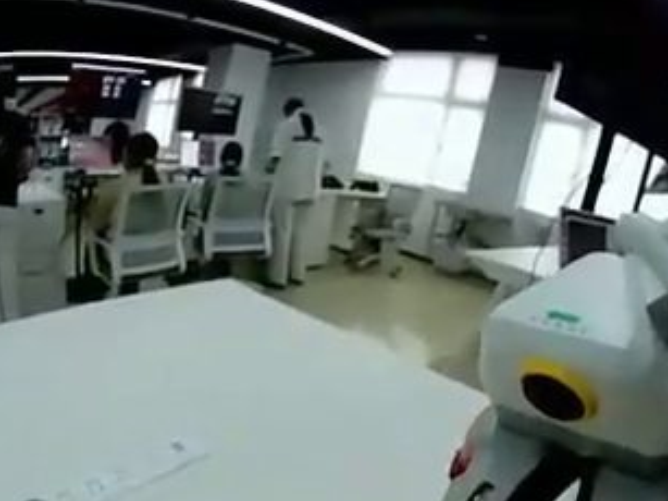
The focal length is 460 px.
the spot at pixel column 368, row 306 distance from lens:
12.1 feet
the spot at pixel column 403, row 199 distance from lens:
16.7 feet
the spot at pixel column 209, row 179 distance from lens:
10.1 feet
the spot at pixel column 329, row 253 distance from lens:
16.7 feet
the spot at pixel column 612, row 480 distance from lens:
0.4 feet
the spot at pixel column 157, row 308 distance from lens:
3.2 feet
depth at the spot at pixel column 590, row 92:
2.0 feet
